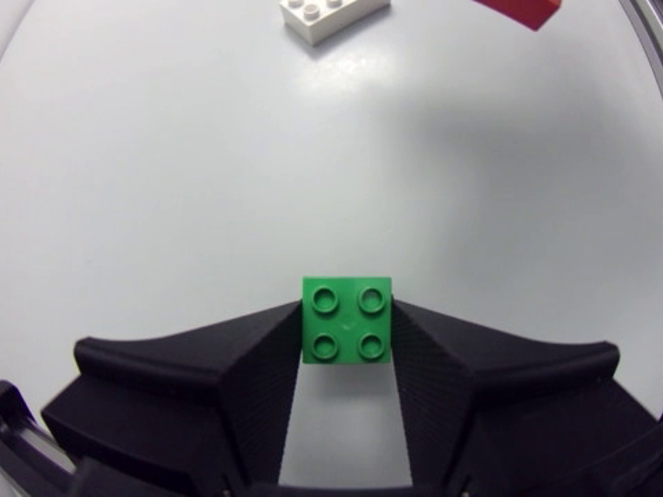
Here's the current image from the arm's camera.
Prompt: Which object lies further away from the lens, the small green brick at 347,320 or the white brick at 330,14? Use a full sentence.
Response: From the camera's viewpoint, the farther of the small green brick at 347,320 and the white brick at 330,14 is the white brick.

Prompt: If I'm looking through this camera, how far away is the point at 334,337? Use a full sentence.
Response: The point at 334,337 is at a depth of 10.9 centimetres.

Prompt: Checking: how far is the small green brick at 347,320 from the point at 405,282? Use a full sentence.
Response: The distance separating the small green brick at 347,320 and the point at 405,282 is roughly 4.8 centimetres.

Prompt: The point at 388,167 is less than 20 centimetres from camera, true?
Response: Yep

